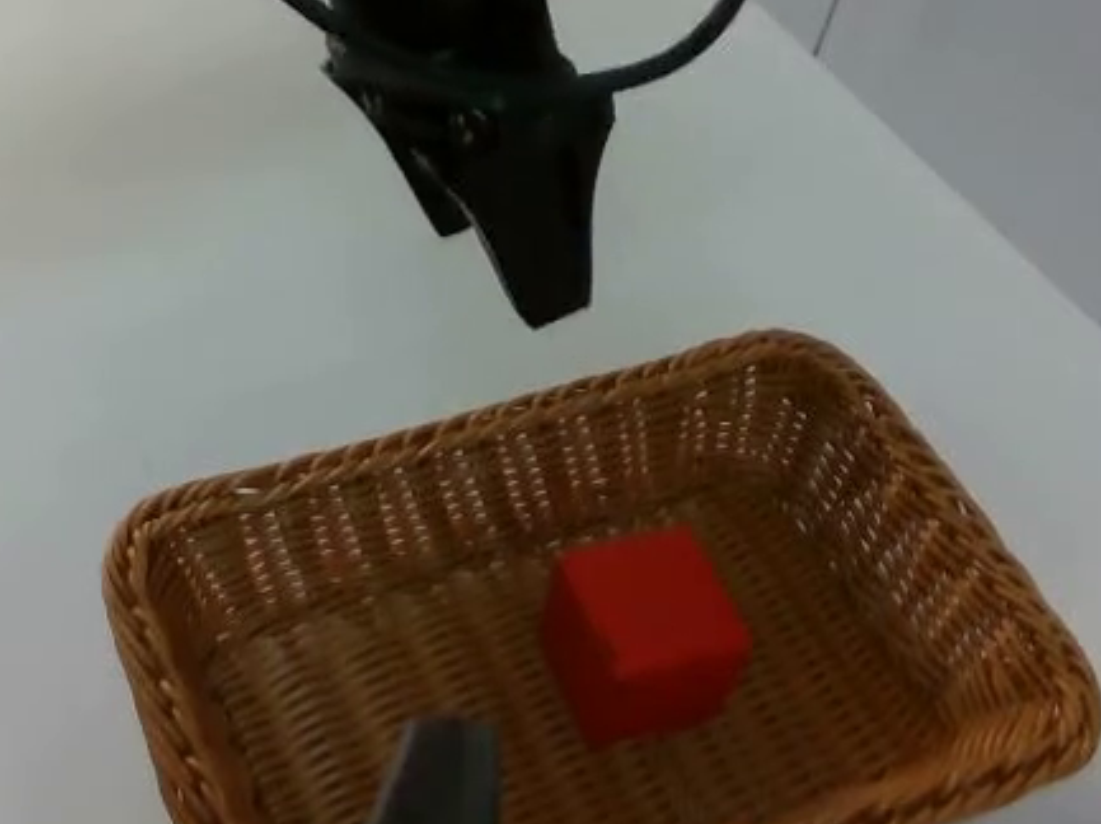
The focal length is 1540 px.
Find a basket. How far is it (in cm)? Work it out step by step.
Pixel: (329, 598)
Endpoints: (161, 785), (1011, 557)
Size in the image = √((1011 - 161)² + (785 - 557)²) = 880 px
True size ≈ 29.7 cm
Depth = focal length · true size / size in the image = 1540 · 29.7 / 880 = 52.0 cm
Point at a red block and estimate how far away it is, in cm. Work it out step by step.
Pixel: (644, 637)
Endpoints: (620, 540), (668, 730)
Size in the image = √((668 - 620)² + (730 - 540)²) = 196 px
True size ≈ 6.7 cm
Depth = focal length · true size / size in the image = 1540 · 6.7 / 196 = 52.6 cm
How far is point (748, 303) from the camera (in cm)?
69.9
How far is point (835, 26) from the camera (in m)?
0.810
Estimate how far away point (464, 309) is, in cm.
67.6
